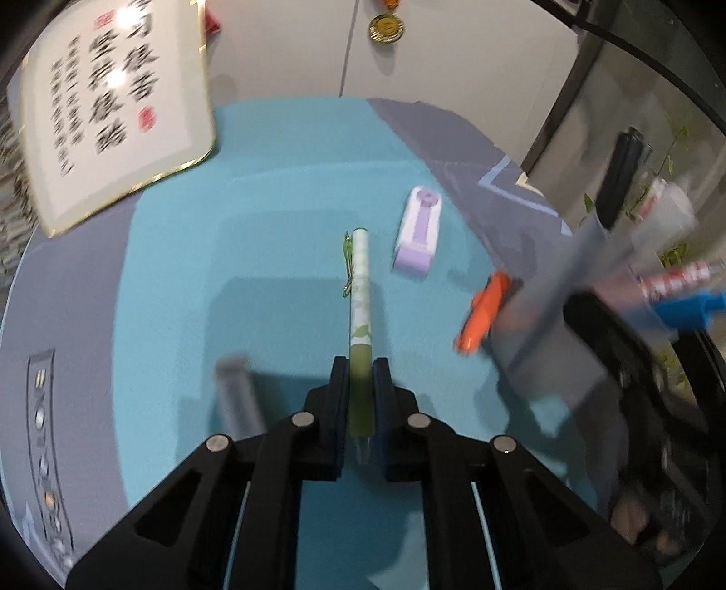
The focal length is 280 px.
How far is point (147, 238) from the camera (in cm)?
14.5
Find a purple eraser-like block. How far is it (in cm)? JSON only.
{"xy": [412, 261], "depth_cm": 15.6}
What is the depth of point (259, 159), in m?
0.202
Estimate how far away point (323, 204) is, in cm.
18.3
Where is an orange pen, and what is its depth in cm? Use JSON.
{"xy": [488, 302], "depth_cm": 15.3}
